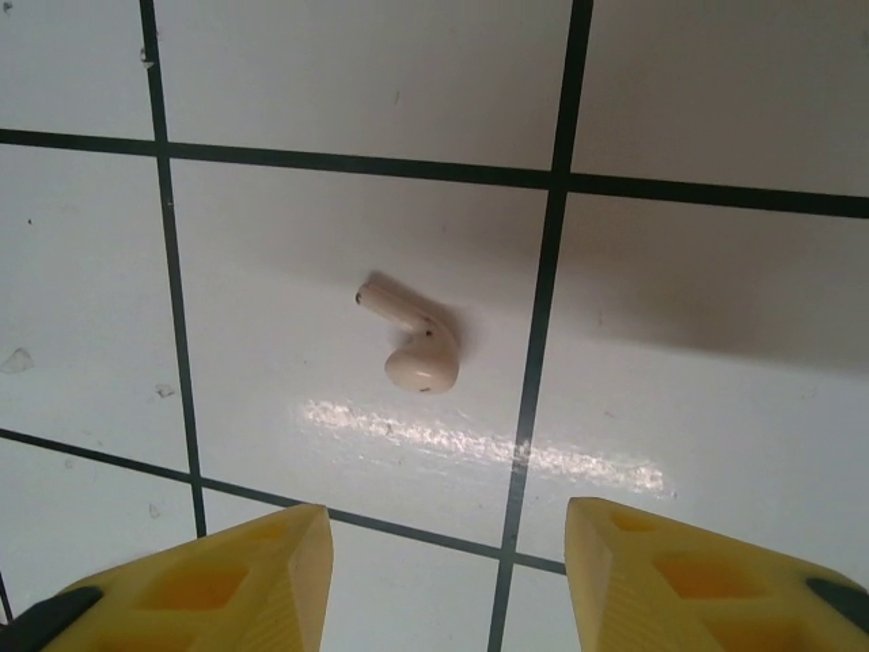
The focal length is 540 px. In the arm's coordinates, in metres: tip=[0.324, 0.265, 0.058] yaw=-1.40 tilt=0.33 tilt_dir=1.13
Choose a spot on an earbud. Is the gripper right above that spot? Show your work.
Earbud: pixel (424, 366)
Spot straight below the gripper: (493, 419)
Gap right in the image ≈ -0.015 m
Gap up in the image ≈ 0.016 m
Image right, in the arm's axes = (cos(yaw), sin(yaw)) = (cos(-1.40), sin(-1.40)) = (0.170, -0.985)
Image up, in the arm's axes = (-sin(yaw), cos(yaw)) = (0.985, 0.170)
Move = gap right · image right + gap up · image up = -0.015 · (0.170, -0.985) + 0.016 · (0.985, 0.170) = (0.013, 0.017) m
New position = tip + move = (0.324, 0.265) + (0.013, 0.017) = (0.337, 0.282) m
Distance to move = √(0.013² + 0.017²) = 0.021 m
Lined up (within 0.02 m)? 0.021 ≥ 0.02, so no
